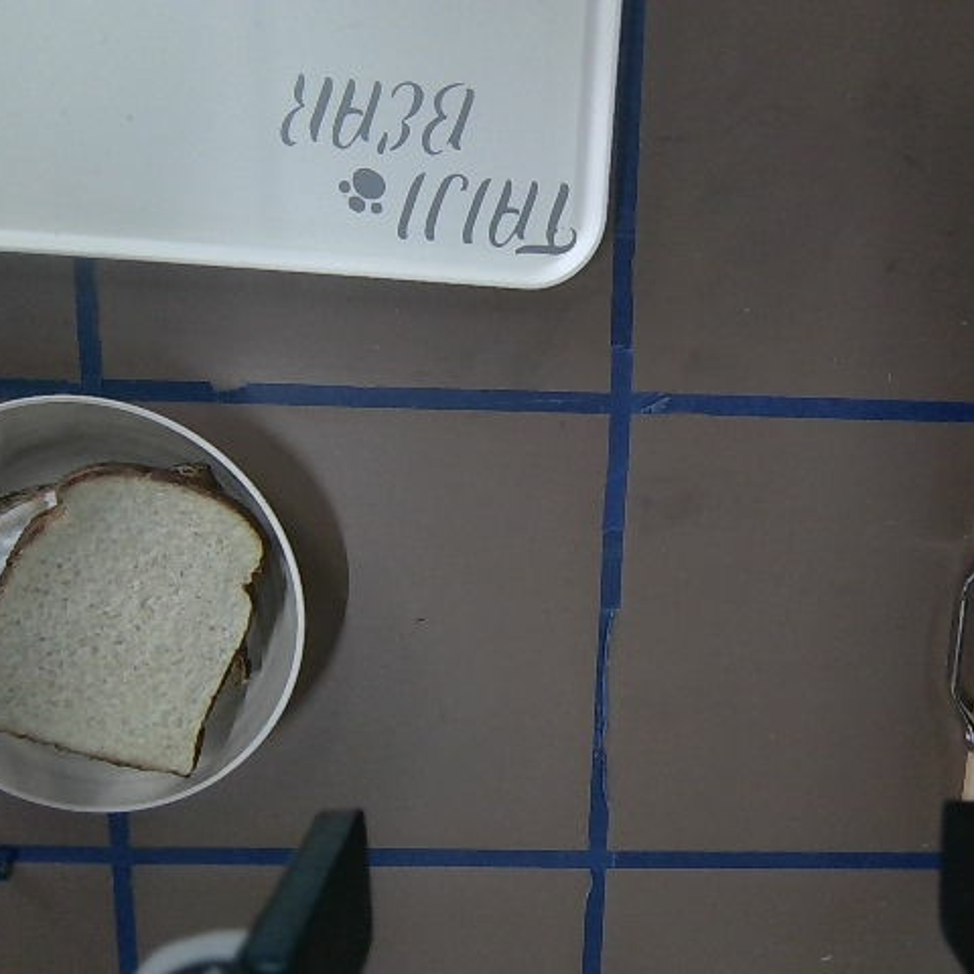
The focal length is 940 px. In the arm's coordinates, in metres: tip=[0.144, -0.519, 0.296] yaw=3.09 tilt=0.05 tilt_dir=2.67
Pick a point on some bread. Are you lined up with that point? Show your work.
Bread: pixel (108, 640)
Spot straight below the gripper: (578, 526)
Gap right in the image: about -0.220 m
Gap up in the image: about -0.044 m
Image right, in the arm's axes = (cos(yaw), sin(yaw)) = (cos(3.09), sin(3.09)) = (-0.999, 0.052)
Image up, in the arm's axes = (-sin(yaw), cos(yaw)) = (-0.052, -0.999)
Move = gap right * image right + gap up * image up = -0.220 * (-0.999, 0.052) + (-0.044) * (-0.052, -0.999) = (0.222, 0.033) m
Target = tip + move = (0.144, -0.519) + (0.222, 0.033) = (0.366, -0.486) m
Length of the move = sqrt(0.222^2 + 0.033^2) = 0.224 m
Lined up (within 0.02 m)? 0.224 >= 0.02, so no
